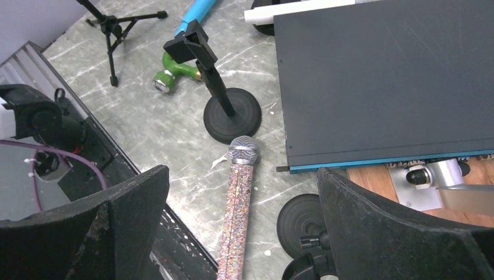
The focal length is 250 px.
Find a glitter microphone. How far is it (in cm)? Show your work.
Location: (242, 146)
Edge pixels: (226, 207), (248, 209)
Size in pixels = sqrt((248 - 226)**2 + (209 - 207)**2) = 22 px
Actual size ~ 3.5 cm
Depth = focal length * actual size / size in pixels = 250 * 3.5 / 22 = 39.8 cm
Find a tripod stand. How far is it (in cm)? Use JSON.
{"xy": [108, 21], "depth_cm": 50.5}
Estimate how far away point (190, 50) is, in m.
0.26
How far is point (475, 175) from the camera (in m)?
0.39
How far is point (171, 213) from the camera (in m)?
0.46
